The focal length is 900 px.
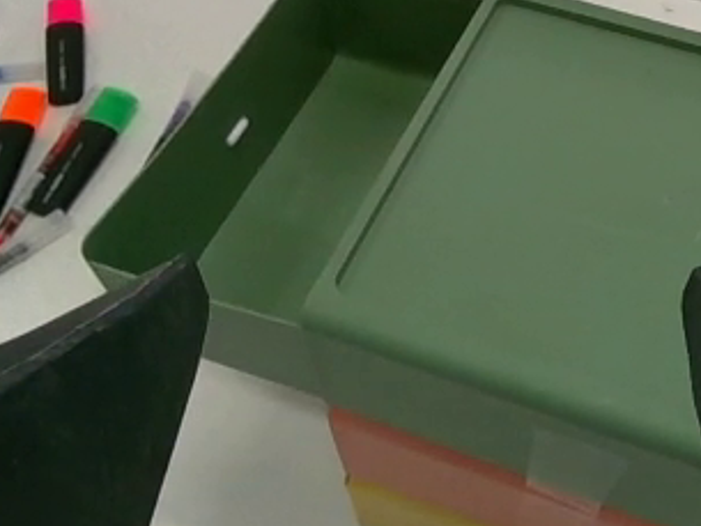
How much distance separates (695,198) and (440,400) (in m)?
0.115

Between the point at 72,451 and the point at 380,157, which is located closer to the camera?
the point at 72,451

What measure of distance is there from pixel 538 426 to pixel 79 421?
0.203 metres

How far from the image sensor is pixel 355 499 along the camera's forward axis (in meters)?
0.443

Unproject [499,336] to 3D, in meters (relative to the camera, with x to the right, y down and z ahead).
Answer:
(0.048, 0.023, 0.287)

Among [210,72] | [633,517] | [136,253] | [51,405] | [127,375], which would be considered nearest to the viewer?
[51,405]

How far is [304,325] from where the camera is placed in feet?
0.992

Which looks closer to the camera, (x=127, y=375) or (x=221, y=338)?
(x=127, y=375)

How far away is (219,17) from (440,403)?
487mm

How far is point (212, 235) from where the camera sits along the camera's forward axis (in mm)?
404

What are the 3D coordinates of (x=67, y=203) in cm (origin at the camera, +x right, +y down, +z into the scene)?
(-18.2, -4.0, 61.6)

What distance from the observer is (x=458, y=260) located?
306 millimetres

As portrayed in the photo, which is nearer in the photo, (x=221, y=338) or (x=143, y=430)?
(x=143, y=430)

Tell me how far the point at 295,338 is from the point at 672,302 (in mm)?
129

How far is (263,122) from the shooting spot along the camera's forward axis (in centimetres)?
41.9

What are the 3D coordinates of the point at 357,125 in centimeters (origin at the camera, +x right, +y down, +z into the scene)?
(0.4, -6.7, 43.6)

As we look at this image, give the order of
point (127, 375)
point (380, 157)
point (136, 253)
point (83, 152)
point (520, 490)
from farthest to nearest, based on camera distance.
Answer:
point (83, 152) > point (380, 157) > point (136, 253) > point (520, 490) > point (127, 375)

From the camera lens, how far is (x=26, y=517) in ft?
0.330

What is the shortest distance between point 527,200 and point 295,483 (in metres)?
0.247

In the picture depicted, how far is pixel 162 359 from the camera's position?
0.450 ft

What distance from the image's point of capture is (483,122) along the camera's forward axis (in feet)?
1.112

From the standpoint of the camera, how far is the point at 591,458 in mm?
290

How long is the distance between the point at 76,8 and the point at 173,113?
136 mm
